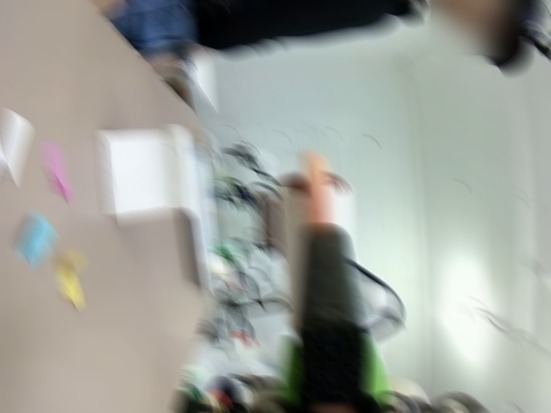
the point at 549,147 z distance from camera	1.94 metres
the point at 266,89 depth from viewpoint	3.98 metres
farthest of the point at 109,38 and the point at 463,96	The point at 463,96
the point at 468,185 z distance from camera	2.90 metres
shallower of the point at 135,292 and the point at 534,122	The point at 135,292
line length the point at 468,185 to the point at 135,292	2.95 metres
